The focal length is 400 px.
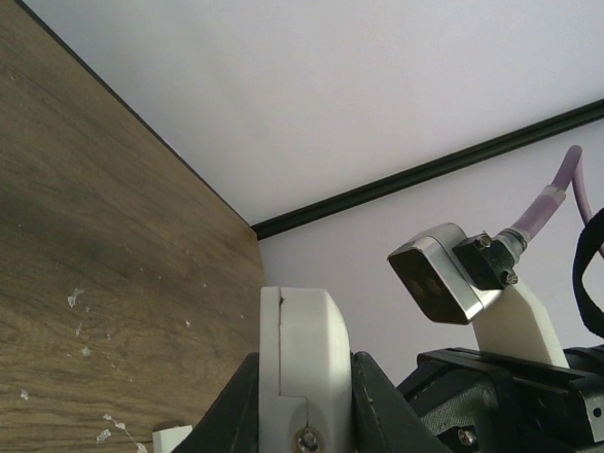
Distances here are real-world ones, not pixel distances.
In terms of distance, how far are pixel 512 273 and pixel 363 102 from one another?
0.572 metres

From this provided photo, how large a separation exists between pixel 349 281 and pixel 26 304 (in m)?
0.630

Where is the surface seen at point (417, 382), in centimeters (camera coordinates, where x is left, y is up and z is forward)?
(-5.2, -7.0, 17.9)

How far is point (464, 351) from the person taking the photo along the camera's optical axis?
207 millimetres

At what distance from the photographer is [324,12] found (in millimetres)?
532

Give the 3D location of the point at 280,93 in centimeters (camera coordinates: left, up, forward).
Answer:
(3.4, 20.8, 63.1)

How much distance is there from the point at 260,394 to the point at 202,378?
44.7cm

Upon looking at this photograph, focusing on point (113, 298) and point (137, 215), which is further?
point (137, 215)

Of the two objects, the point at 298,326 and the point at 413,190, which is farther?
the point at 413,190

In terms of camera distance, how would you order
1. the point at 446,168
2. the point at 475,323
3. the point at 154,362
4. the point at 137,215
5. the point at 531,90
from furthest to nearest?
1. the point at 446,168
2. the point at 531,90
3. the point at 137,215
4. the point at 154,362
5. the point at 475,323

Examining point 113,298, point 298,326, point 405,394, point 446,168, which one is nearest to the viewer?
point 298,326

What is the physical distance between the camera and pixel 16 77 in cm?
36.2

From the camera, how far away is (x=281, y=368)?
0.253 ft

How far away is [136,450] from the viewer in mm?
341

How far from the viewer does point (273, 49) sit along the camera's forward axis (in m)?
0.562

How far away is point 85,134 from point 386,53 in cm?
43.4

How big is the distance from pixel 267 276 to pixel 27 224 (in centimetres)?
61.0

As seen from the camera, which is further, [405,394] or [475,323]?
[475,323]

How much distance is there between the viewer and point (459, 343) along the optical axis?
0.732 meters

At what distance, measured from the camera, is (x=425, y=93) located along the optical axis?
700 millimetres

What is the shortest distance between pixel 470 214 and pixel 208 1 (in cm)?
62.6

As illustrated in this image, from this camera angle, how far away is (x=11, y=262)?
292 millimetres

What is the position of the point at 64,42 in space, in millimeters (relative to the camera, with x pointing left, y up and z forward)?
(287, 221, 485)
